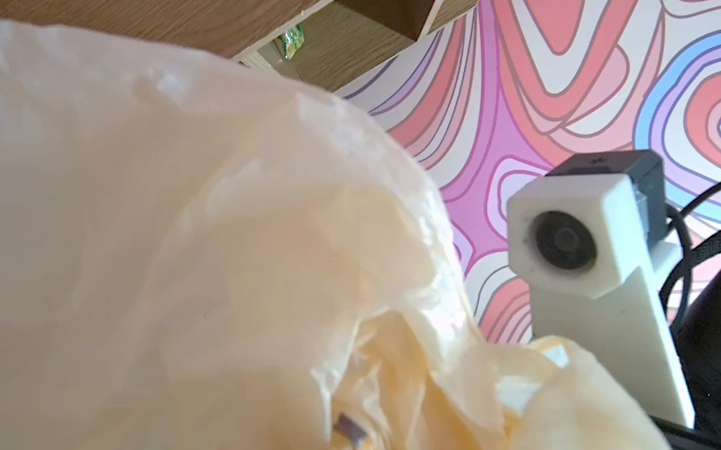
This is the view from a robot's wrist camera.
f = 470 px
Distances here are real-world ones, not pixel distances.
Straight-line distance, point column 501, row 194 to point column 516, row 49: 18 cm.
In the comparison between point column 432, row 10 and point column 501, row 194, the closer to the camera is point column 432, row 10.
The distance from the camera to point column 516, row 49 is 64 cm.
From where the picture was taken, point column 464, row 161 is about 65 cm away.
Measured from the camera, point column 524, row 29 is 63 cm away.
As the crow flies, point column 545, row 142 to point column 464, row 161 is 10 cm.
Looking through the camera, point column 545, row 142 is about 65 cm away.
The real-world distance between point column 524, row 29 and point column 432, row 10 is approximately 23 cm.
